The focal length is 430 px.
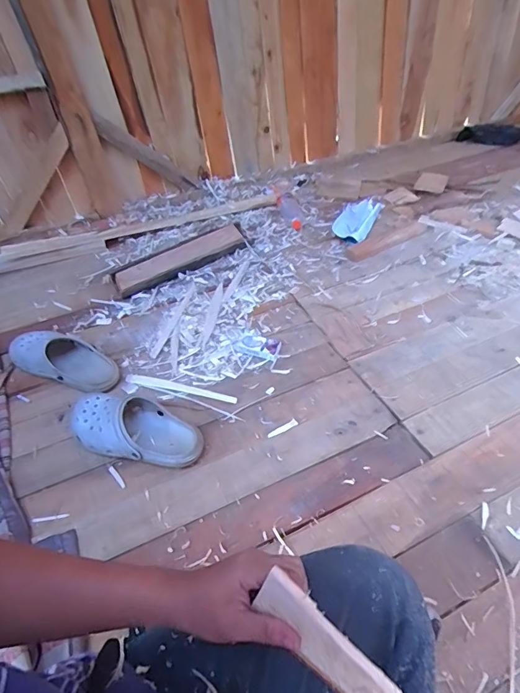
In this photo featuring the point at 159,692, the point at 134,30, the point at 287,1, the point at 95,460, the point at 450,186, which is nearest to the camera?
the point at 159,692

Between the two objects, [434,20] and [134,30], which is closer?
[134,30]

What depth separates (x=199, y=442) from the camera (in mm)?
805

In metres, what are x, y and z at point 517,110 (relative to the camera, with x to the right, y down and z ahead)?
(1.153, -1.056, 1.903)

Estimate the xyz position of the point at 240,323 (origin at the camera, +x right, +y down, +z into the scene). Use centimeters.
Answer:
(-4.8, -5.6, 105.4)

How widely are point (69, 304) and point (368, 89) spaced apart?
1320 mm

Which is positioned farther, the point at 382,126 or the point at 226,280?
the point at 382,126

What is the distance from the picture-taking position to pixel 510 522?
0.683m

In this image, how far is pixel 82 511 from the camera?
0.735 m

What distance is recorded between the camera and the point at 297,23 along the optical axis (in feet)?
4.401

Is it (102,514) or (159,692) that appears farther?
(102,514)

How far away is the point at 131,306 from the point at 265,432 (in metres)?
0.533

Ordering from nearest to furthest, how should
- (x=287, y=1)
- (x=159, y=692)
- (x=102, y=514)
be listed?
(x=159, y=692)
(x=102, y=514)
(x=287, y=1)

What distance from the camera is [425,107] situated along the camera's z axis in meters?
1.731

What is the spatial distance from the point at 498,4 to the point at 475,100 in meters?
0.316

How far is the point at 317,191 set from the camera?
1.529 metres

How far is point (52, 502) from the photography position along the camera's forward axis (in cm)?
75.3

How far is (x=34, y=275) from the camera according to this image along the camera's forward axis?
4.052ft

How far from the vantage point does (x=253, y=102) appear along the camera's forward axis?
140.9 centimetres

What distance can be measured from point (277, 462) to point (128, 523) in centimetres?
27.3

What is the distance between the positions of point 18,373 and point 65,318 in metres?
0.187

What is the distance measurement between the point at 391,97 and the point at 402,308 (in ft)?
3.434

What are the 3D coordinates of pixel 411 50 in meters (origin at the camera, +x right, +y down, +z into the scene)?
(0.557, -1.088, 1.562)
